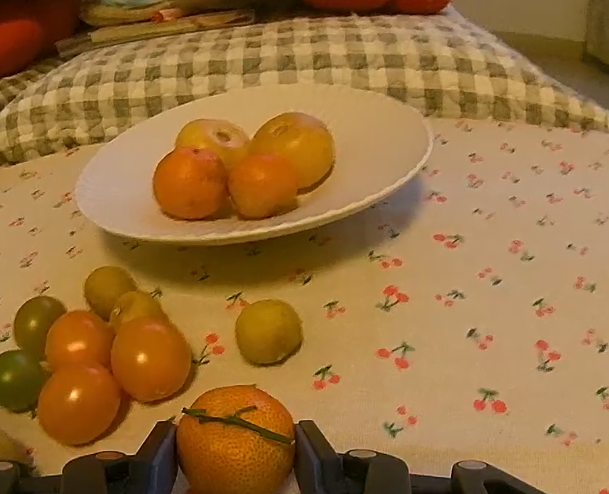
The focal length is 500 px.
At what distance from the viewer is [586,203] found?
0.30m

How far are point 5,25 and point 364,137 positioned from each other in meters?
0.53

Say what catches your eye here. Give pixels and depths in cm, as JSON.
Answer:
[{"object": "tangerine", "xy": [234, 446], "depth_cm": 12.1}]

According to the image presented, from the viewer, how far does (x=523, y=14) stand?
2.00 m

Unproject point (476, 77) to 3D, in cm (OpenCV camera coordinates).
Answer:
(14.9, -14.7, 39.8)

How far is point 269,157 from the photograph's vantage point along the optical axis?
0.27 metres

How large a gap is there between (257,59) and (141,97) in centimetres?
10.7

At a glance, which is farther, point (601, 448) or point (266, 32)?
point (266, 32)

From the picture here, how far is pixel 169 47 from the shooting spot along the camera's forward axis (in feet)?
1.49

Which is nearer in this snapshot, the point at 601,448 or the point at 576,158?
the point at 601,448

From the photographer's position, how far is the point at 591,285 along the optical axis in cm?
23.6

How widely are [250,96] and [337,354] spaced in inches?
9.28

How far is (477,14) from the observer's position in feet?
6.75

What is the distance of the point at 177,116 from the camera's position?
0.36 metres

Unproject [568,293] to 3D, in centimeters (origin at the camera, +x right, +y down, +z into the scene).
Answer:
(13.6, 1.9, 23.2)

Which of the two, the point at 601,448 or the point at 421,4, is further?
the point at 421,4

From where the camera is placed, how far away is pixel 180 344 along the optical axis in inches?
7.53

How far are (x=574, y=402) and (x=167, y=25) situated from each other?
555 mm
